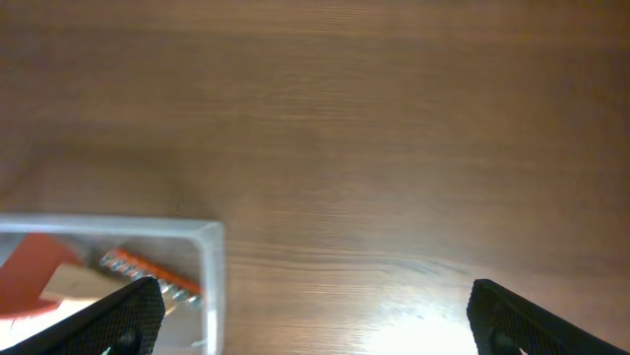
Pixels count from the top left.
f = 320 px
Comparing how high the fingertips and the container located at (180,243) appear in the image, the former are lower.
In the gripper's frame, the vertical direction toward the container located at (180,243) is down.
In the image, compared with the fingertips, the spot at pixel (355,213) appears higher.
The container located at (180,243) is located 32.3 centimeters from the end effector's fingertips.
